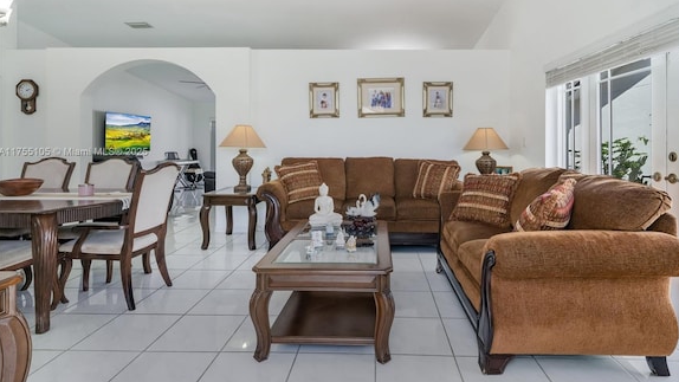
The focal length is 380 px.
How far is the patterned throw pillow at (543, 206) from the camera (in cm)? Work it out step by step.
Opposite edges: (514, 228), (576, 183)
Real size ≈ 39.7 cm
Apparent size = √((576 - 514)² + (228 - 183)²) = 77 px
Distance from the camera = focal length × real size / apparent size = 380 × 39.7 / 77 = 195.9 cm
